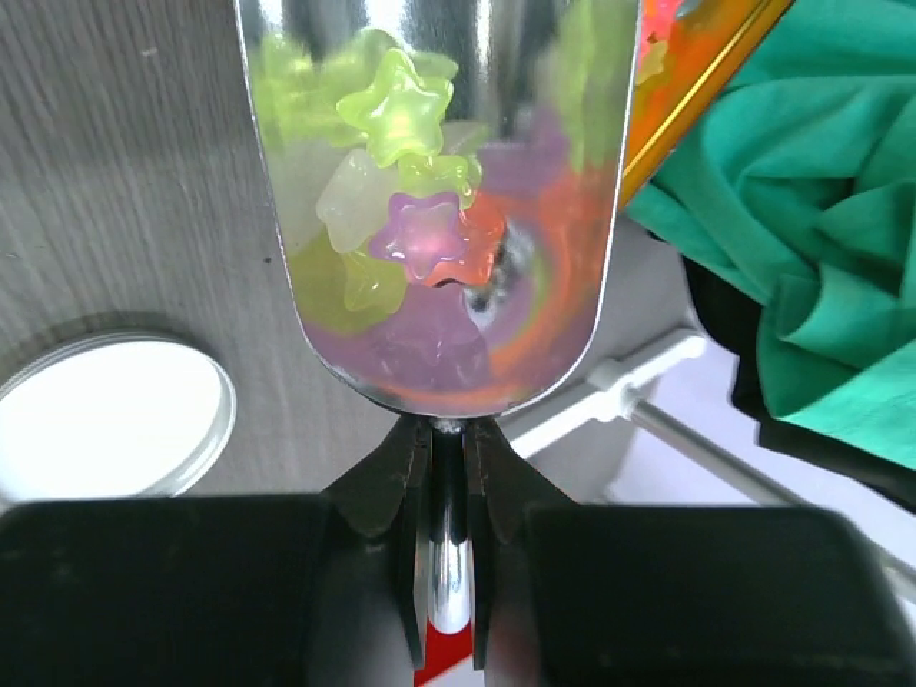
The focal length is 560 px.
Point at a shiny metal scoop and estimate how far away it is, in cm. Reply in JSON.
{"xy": [444, 135], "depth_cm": 8.1}
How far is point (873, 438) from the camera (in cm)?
22.8
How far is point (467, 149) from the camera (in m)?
0.08
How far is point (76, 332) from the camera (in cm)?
18.2
